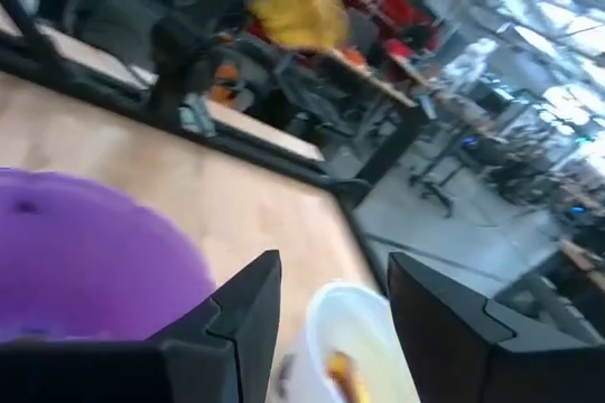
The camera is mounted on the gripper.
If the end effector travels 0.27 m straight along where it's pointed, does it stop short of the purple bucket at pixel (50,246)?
no
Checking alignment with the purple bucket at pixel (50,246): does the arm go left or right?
left
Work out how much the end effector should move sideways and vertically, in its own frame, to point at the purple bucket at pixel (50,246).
0.178 m left / 0.057 m down
